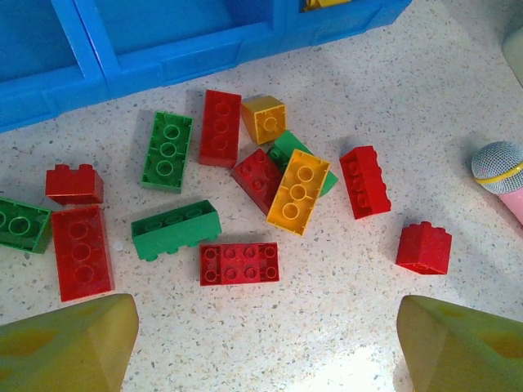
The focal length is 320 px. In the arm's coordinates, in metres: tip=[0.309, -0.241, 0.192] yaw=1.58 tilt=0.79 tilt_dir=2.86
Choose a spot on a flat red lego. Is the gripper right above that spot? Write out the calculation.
Flat red lego: pixel (239, 263)
Where the gripper would land: (206, 294)
Error right in the image ≈ 0.022 m
Error up in the image ≈ 0.025 m
Image right, in the arm's axes = (cos(yaw), sin(yaw)) = (cos(1.58), sin(1.58)) = (-0.009, 1.000)
Image up, in the arm's axes = (-sin(yaw), cos(yaw)) = (-1.000, -0.009)
Move = error right × image right + error up × image up = 0.022 × (-0.009, 1.000) + 0.025 × (-1.000, -0.009) = (-0.025, 0.022) m
New position = tip + move = (0.309, -0.241) + (-0.025, 0.022) = (0.284, -0.219) m
Length of the move = √((-0.025)² + 0.022²) = 0.033 m
Lined up (within 0.02 m)? 0.033 ≥ 0.02, so no
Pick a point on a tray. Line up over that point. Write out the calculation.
Tray: pixel (189, 66)
Where the gripper would land: (206, 294)
Error right in the image ≈ -0.028 m
Error up in the image ≈ 0.179 m
Image right, in the arm's axes = (cos(yaw), sin(yaw)) = (cos(1.58), sin(1.58)) = (-0.009, 1.000)
Image up, in the arm's axes = (-sin(yaw), cos(yaw)) = (-1.000, -0.009)
Move = error right × image right + error up × image up = -0.028 × (-0.009, 1.000) + 0.179 × (-1.000, -0.009) = (-0.179, -0.030) m
New position = tip + move = (0.309, -0.241) + (-0.179, -0.030) = (0.130, -0.271) m
Length of the move = √((-0.179)² + (-0.030)²) = 0.181 m
Lined up to begin with (within 0.02 m)? 0.181 ≥ 0.02, so no
